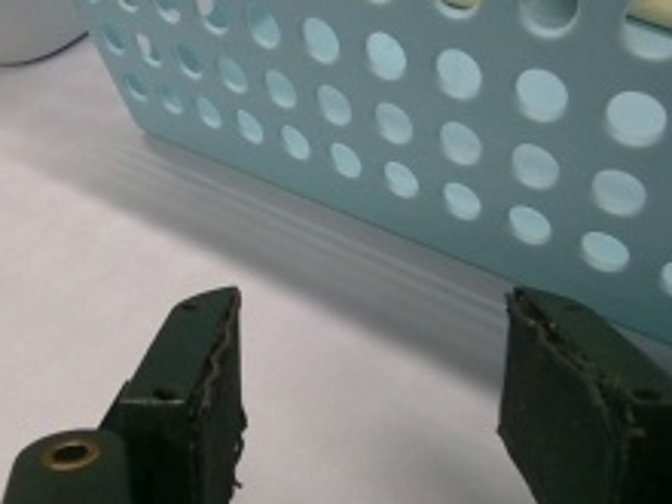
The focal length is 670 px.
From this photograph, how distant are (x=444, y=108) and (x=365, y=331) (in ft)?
0.171

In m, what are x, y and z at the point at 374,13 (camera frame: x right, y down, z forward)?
(0.007, -0.041, 0.119)

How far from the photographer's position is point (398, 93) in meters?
0.129

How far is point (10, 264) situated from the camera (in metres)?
0.181

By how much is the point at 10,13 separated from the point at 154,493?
222mm

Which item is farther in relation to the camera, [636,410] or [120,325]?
[120,325]

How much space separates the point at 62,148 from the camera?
8.47 inches

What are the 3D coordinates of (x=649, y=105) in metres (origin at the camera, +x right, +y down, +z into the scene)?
(0.046, -0.021, 0.099)

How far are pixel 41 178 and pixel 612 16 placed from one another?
0.172 meters

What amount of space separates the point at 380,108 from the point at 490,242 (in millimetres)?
37

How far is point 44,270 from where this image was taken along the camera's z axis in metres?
0.178

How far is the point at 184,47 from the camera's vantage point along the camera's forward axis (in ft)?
0.530

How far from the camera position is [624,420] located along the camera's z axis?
68 mm

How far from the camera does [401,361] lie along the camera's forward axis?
142 mm

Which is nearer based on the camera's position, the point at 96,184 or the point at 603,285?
the point at 603,285

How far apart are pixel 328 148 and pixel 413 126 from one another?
28mm

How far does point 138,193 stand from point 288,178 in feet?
0.158

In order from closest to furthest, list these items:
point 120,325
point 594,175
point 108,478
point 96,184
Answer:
point 108,478, point 594,175, point 120,325, point 96,184

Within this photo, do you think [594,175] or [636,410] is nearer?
[636,410]

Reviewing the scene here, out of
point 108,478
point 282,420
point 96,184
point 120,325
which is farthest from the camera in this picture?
point 96,184

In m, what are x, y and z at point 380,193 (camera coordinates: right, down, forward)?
(0.010, -0.013, 0.156)

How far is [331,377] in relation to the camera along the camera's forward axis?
14.2 centimetres

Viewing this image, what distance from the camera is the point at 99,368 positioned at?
0.501 feet
